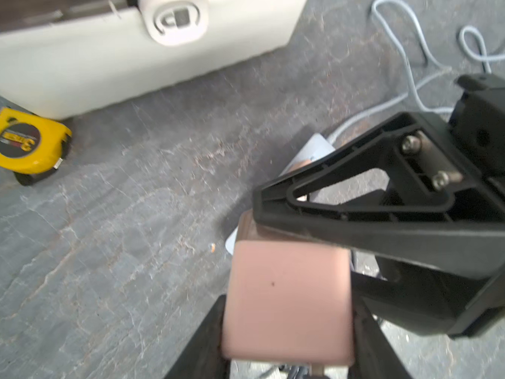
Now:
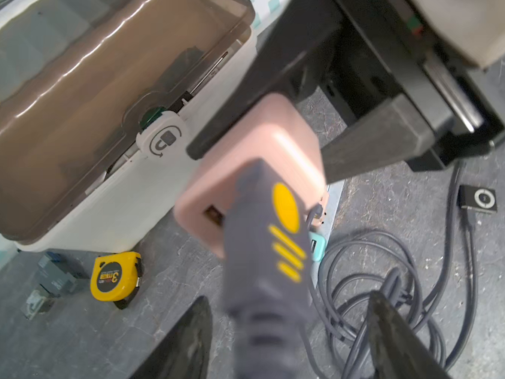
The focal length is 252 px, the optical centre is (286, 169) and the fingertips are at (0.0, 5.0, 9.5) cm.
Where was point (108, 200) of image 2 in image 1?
[59, 49]
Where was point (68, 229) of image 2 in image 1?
out of view
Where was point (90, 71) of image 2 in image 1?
out of view
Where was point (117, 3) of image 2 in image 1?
out of view
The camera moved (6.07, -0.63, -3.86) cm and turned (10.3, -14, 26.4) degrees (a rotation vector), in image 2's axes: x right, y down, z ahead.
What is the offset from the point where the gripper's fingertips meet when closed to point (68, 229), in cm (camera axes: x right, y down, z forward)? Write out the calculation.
Match in image 1: out of view, so can't triangulate
Depth by eye: about 25.0 cm
Right of the camera: about -21.8 cm
Down from the camera: about 5.6 cm
Offset = (right, down, depth) - fingertips = (-21.8, 5.6, 25.0) - (0.0, 5.0, 9.5) = (-21.8, 0.6, 15.5) cm
Would closing now pinch that exact spot? no
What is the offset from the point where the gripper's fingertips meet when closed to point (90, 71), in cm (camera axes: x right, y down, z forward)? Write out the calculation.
Match in image 1: out of view, so can't triangulate
Depth by eye: about 20.3 cm
Right of the camera: about -15.9 cm
Down from the camera: about -7.4 cm
Offset = (right, down, depth) - fingertips = (-15.9, -7.4, 20.3) - (0.0, 5.0, 9.5) = (-15.9, -12.4, 10.8) cm
Would closing now pinch that exact spot? no
